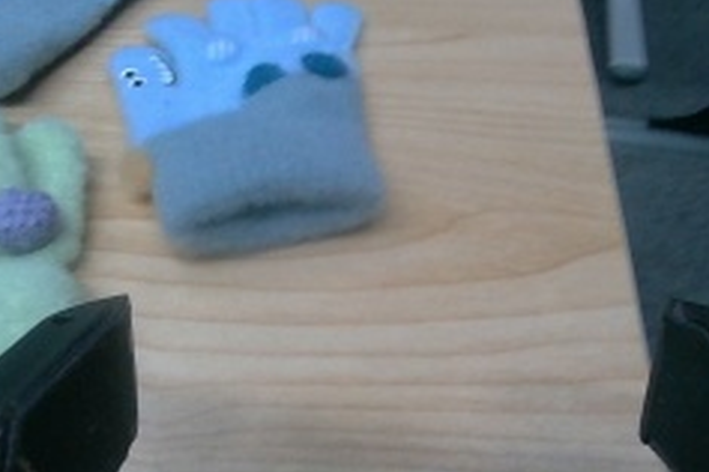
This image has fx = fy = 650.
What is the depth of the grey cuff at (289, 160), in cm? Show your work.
True size ≈ 5.8 cm
Edges: (152, 193), (370, 141)
Size in pixels = √((370 - 152)² + (193 - 141)²) = 224 px
Depth = focal length × true size / size in pixels = 650 × 5.8 / 224 = 16.8 cm
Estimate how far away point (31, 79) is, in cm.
22.2
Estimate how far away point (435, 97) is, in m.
0.207
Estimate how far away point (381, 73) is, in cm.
21.8
